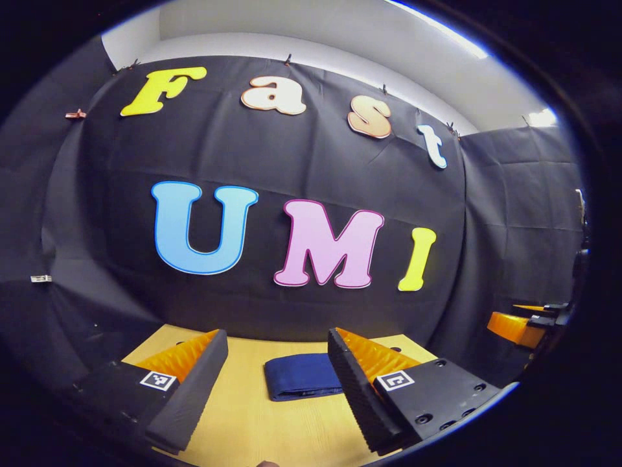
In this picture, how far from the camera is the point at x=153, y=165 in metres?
About 0.502m.
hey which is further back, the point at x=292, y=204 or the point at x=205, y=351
The point at x=292, y=204.
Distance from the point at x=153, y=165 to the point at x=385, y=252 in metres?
About 0.887m.
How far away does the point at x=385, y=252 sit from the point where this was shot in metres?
About 0.732m.
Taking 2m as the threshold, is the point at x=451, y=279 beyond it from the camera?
No.
